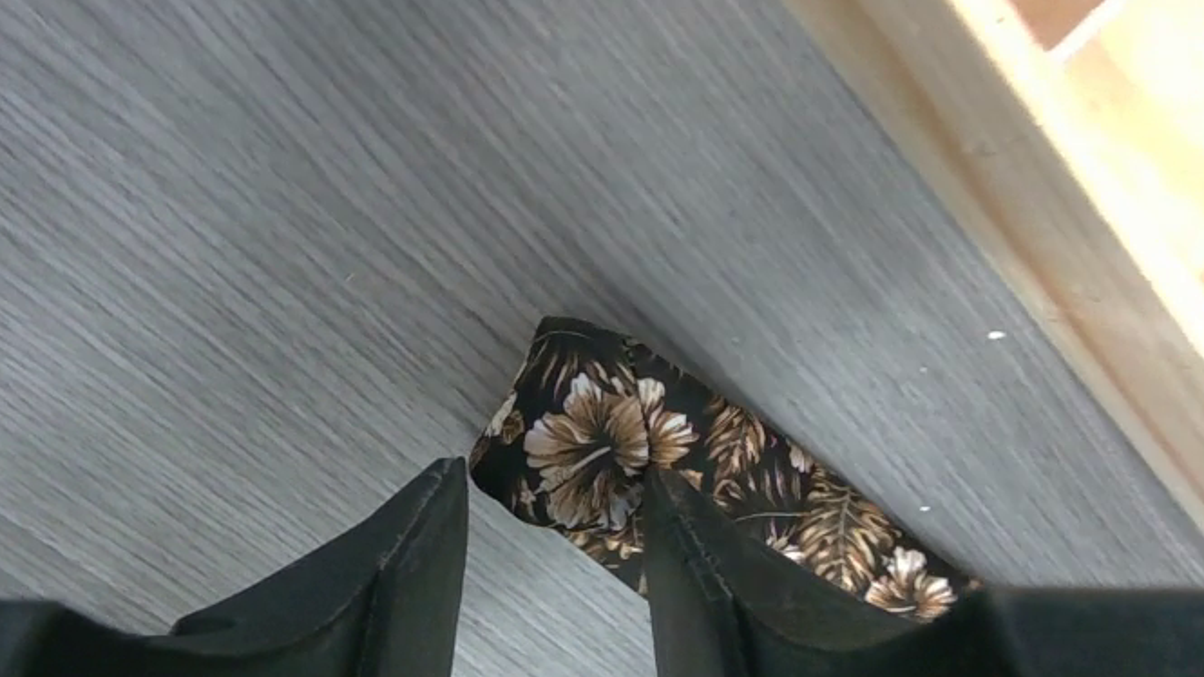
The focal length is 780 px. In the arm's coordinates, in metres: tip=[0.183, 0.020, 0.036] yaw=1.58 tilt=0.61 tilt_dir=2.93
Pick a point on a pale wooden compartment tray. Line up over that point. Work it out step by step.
Pale wooden compartment tray: pixel (1094, 71)
Going straight down, the gripper lands at: (551, 482)
Gap right in the image ≈ 0.115 m
Gap up in the image ≈ 0.077 m
Image right, in the arm's axes = (cos(yaw), sin(yaw)) = (cos(1.58), sin(1.58)) = (-0.009, 1.000)
Image up, in the arm's axes = (-sin(yaw), cos(yaw)) = (-1.000, -0.009)
Move = gap right · image right + gap up · image up = 0.115 · (-0.009, 1.000) + 0.077 · (-1.000, -0.009) = (-0.078, 0.114) m
Goal = tip + move = (0.183, 0.020) + (-0.078, 0.114) = (0.105, 0.134) m
Distance to move = √((-0.078)² + 0.114²) = 0.138 m
Lined up to begin with (within 0.02 m)? 0.138 ≥ 0.02, so no
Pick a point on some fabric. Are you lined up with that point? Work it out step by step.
Fabric: pixel (611, 415)
Going straight down, the gripper lands at: (551, 482)
Gap right in the image ≈ 0.012 m
Gap up in the image ≈ 0.012 m
Image right, in the arm's axes = (cos(yaw), sin(yaw)) = (cos(1.58), sin(1.58)) = (-0.009, 1.000)
Image up, in the arm's axes = (-sin(yaw), cos(yaw)) = (-1.000, -0.009)
Move = gap right · image right + gap up · image up = 0.012 · (-0.009, 1.000) + 0.012 · (-1.000, -0.009) = (-0.012, 0.012) m
Goal = tip + move = (0.183, 0.020) + (-0.012, 0.012) = (0.171, 0.032) m
Distance to move = √((-0.012)² + 0.012²) = 0.017 m
Lined up (within 0.02 m)? 0.017 < 0.02, so yes
